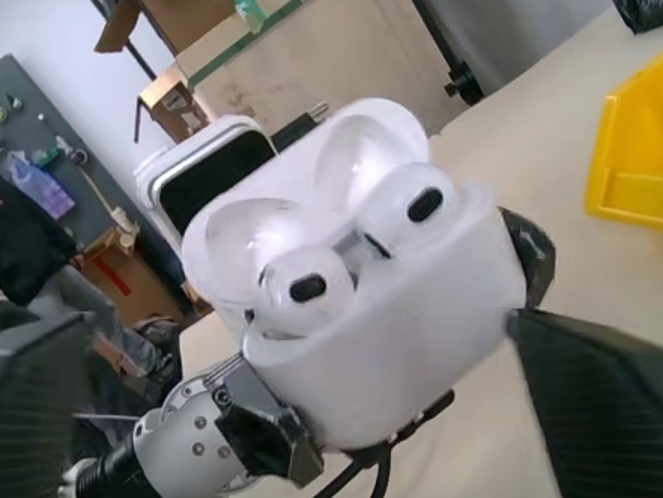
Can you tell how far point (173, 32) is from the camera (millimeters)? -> I'd say 1034 mm.
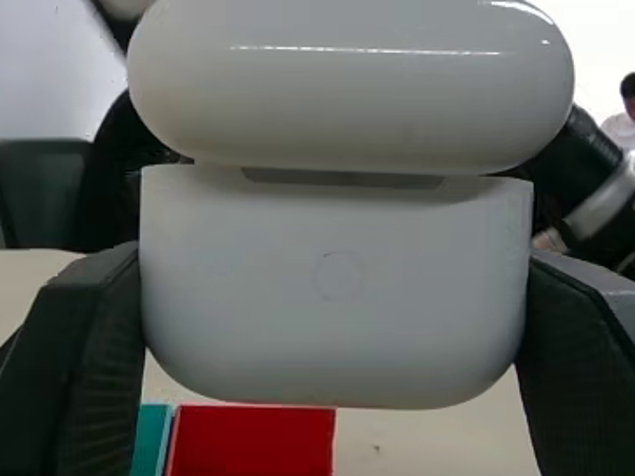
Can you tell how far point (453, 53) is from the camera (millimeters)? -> I'd say 75 mm.
